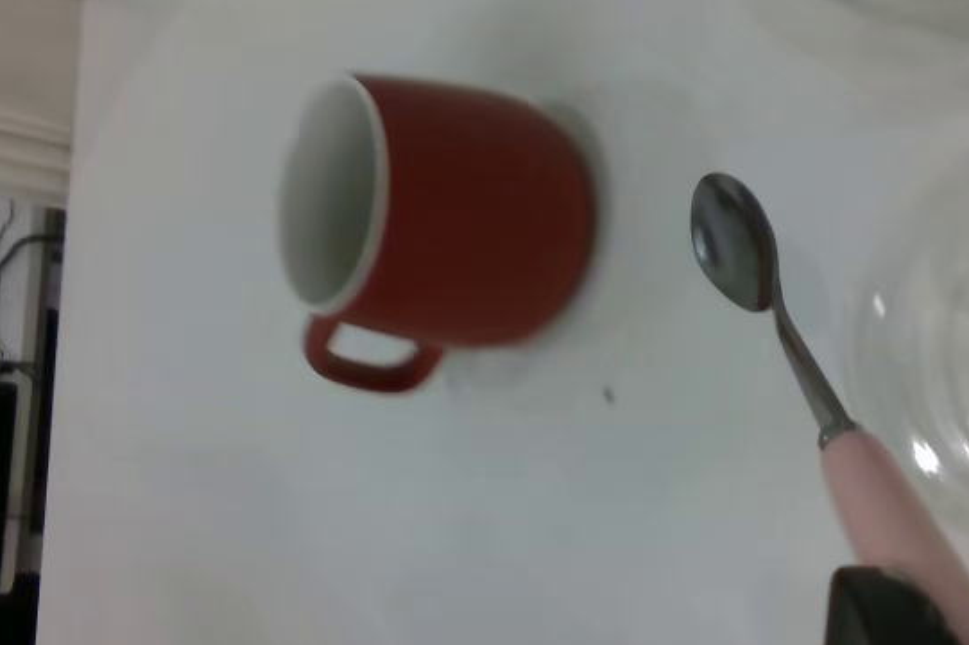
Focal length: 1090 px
What does the red mug located at (439, 208) measure across, in millimetres? Format: JSON
Answer: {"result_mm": 109}
